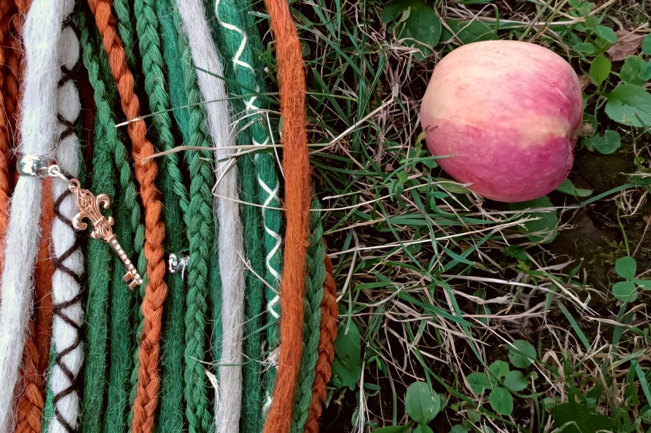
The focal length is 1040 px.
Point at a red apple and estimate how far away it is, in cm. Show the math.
Location: (504, 118)
Endpoints: (453, 52), (554, 189)
Apparent size = √((554 − 453)² + (189 − 52)²) = 170 px
Real size ≈ 6.8 cm
Depth = focal length × real size ÷ apparent size = 1040 × 6.8 ÷ 170 = 41.6 cm
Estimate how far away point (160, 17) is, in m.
0.424
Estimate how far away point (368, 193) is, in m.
0.452
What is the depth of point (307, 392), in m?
0.419
